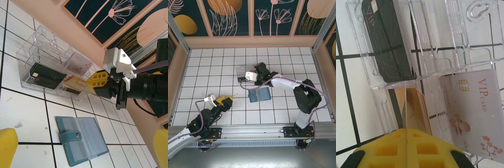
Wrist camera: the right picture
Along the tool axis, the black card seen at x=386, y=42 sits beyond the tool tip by 75 mm.
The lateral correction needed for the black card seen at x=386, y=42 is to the left.
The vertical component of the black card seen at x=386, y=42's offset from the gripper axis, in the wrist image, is 49 mm up.
